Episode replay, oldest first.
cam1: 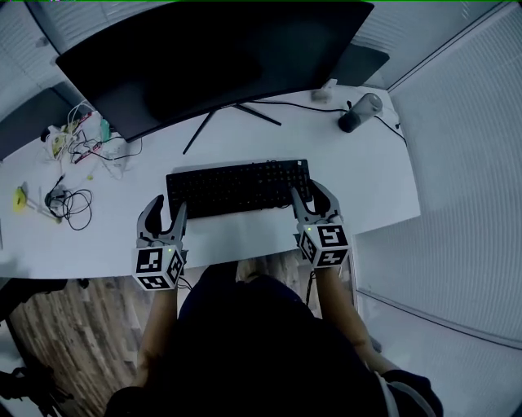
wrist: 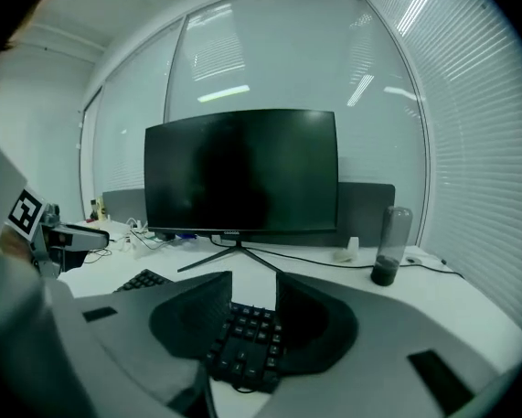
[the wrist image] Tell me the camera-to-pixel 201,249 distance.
48.9 cm
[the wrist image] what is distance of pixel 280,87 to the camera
42.8 cm
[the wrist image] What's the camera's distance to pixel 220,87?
47.0 cm
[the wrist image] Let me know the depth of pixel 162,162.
35.4 cm
